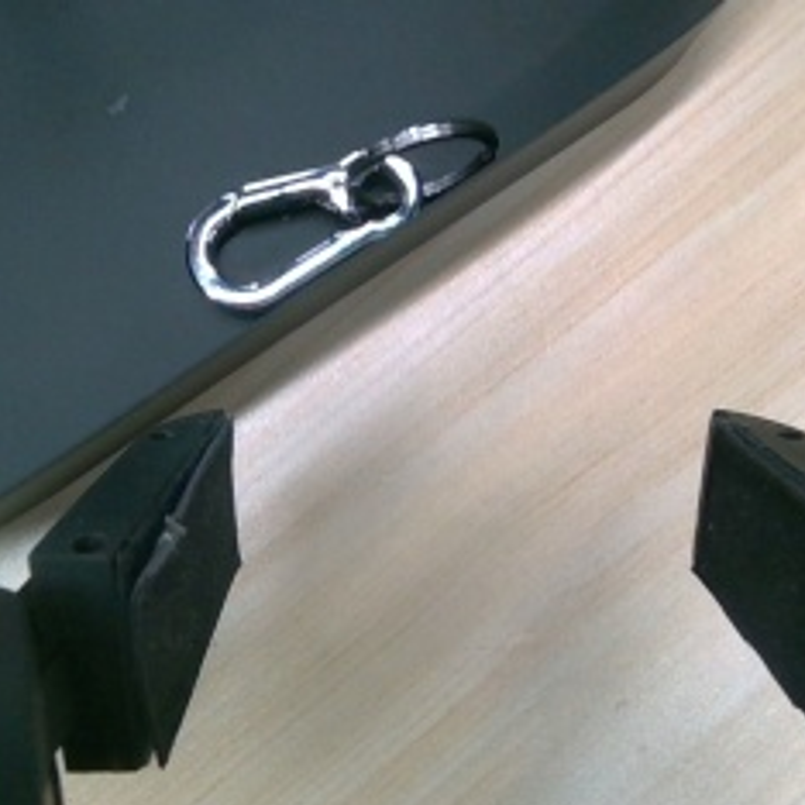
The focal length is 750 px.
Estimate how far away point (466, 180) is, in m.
0.153
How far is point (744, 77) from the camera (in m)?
0.166
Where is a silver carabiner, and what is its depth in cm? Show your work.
Location: (318, 187)
Endpoints: (196, 281), (397, 159)
Size in pixels = sqrt((397 - 196)**2 + (281 - 159)**2) = 235 px
True size ~ 4.8 cm
Distance from the camera = focal length * true size / size in pixels = 750 * 4.8 / 235 = 15.3 cm
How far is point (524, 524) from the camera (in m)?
0.153
